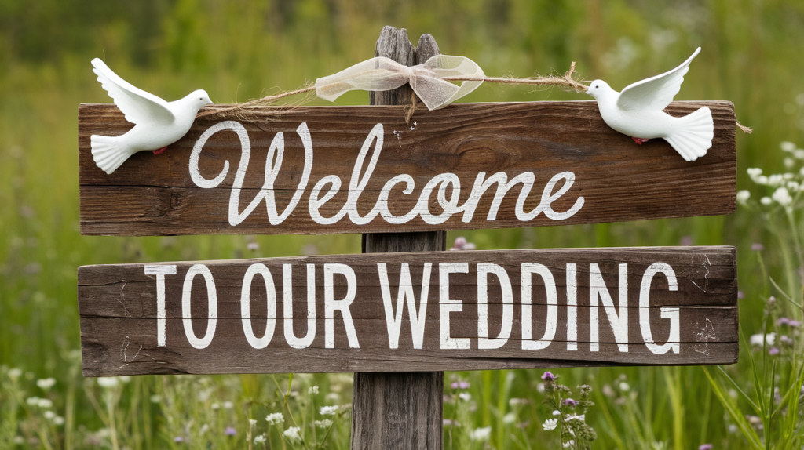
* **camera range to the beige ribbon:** 0.692 m
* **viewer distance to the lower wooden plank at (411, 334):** 0.686 m
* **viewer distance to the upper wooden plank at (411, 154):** 0.687 m
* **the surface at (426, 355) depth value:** 0.685 m
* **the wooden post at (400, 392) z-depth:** 0.708 m
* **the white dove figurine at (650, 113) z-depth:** 0.675 m
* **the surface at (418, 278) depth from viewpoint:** 0.686 m
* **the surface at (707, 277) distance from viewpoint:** 0.683 m
